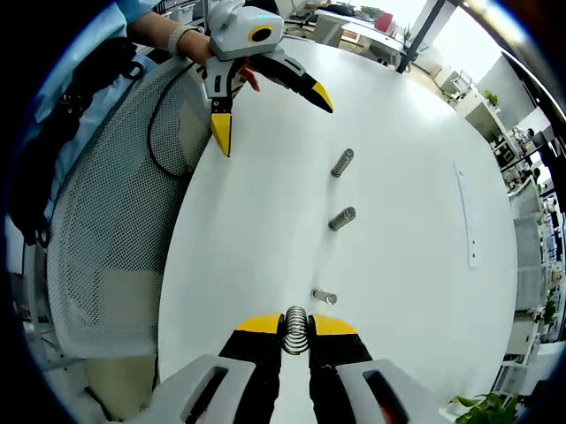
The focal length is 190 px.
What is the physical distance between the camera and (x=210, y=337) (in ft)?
0.639

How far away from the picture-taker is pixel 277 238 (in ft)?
0.789

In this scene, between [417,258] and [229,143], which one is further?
[417,258]

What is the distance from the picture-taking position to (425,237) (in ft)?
0.902

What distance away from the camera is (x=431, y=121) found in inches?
15.47

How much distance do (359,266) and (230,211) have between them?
0.192 m

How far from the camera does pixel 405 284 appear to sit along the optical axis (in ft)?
0.812

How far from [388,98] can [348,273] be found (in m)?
0.478

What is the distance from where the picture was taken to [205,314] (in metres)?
0.202

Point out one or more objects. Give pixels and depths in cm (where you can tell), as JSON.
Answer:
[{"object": "mesh chair", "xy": [115, 203]}, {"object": "spring", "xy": [295, 329], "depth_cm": 9.4}, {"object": "pin", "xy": [323, 298]}]

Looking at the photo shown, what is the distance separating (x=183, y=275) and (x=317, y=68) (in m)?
0.560

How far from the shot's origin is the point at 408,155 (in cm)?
32.0

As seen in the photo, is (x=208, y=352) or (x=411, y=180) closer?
(x=208, y=352)

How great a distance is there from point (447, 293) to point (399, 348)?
148mm

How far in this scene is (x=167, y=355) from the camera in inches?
6.85

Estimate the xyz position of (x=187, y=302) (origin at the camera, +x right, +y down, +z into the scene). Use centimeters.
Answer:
(-13.5, 10.0, 20.2)

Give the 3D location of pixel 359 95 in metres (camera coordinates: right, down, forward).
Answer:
(0.165, -0.318, 0.355)

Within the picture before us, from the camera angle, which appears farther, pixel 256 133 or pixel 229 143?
pixel 256 133
